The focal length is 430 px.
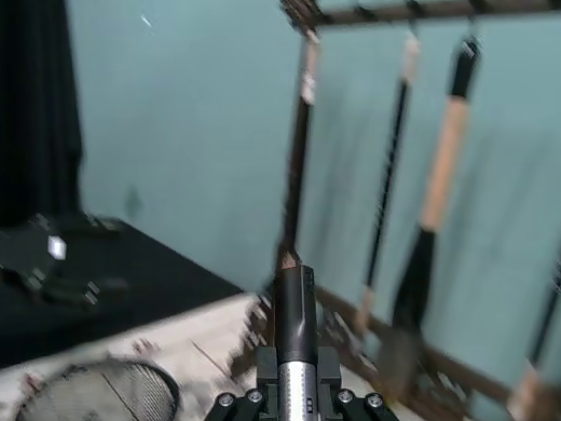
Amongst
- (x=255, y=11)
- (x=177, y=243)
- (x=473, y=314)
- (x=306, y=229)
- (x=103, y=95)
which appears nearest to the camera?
(x=473, y=314)

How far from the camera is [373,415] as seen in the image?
13.5cm

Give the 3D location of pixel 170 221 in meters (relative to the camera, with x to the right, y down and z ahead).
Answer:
(-0.206, 0.022, 0.798)

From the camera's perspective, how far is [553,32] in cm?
34.7

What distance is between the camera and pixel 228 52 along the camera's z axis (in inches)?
26.14

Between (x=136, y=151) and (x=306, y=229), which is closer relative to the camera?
(x=306, y=229)

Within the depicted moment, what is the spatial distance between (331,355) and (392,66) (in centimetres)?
38.0

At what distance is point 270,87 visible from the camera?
59.7 cm

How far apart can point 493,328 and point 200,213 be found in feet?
1.610

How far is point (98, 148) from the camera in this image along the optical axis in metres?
1.036

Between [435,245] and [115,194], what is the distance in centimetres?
81.9

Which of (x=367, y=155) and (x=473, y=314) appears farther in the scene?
(x=367, y=155)

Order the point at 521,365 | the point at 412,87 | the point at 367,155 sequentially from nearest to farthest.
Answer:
the point at 521,365
the point at 412,87
the point at 367,155

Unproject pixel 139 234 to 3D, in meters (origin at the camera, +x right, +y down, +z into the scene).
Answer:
(-0.308, 0.053, 0.924)

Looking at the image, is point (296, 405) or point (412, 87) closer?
point (296, 405)

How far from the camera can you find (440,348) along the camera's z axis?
0.412m

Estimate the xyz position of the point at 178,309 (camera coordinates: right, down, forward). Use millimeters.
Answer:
(-158, 153, 651)

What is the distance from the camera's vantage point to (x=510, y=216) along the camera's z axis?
14.48 inches

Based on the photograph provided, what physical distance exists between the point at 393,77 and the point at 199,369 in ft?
1.336

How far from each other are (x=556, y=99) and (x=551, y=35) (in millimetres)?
53

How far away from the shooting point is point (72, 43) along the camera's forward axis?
3.544 ft

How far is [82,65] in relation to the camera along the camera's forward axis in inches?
43.12

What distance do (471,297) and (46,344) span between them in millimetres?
501
